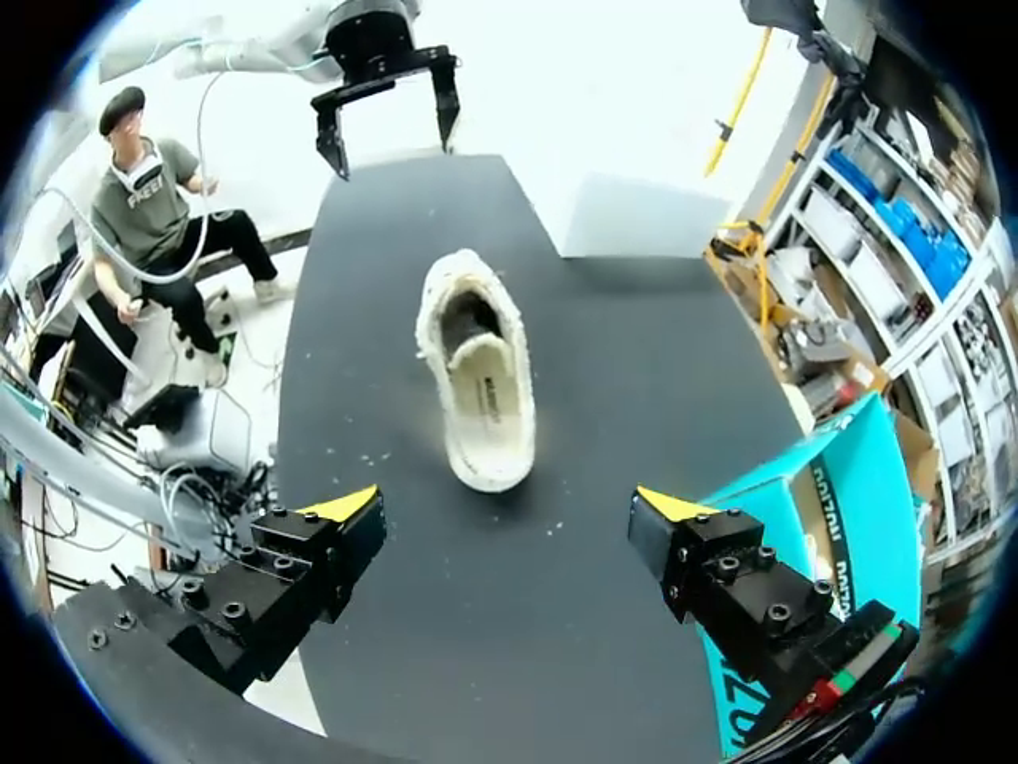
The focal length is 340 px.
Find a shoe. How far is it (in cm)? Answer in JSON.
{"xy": [476, 374], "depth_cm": 32.0}
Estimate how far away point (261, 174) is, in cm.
103.4
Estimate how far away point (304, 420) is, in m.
0.30
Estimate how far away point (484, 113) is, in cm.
112.3
